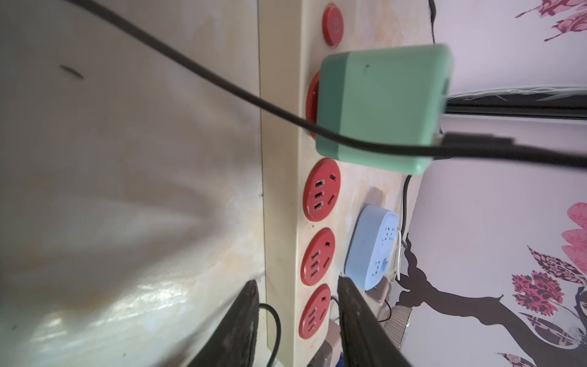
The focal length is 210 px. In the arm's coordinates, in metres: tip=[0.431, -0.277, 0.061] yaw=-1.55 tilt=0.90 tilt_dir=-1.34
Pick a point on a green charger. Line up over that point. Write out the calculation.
Green charger: at (382, 90)
Going straight down, the gripper lands at: (237, 253)
Gap right in the image ≈ 0.022 m
Gap up in the image ≈ 0.083 m
Image right, in the arm's axes = (cos(yaw), sin(yaw)) = (cos(-1.55), sin(-1.55)) = (0.021, -1.000)
Image up, in the arm's axes = (-sin(yaw), cos(yaw)) = (1.000, 0.021)
Move = gap right × image right + gap up × image up = 0.022 × (0.021, -1.000) + 0.083 × (1.000, 0.021) = (0.083, -0.020) m
Goal = tip + move = (0.431, -0.277) + (0.083, -0.020) = (0.514, -0.297) m
Distance to move = √(0.083² + (-0.020)²) = 0.085 m
Lined up already (within 0.02 m)? 0.085 ≥ 0.02, so no
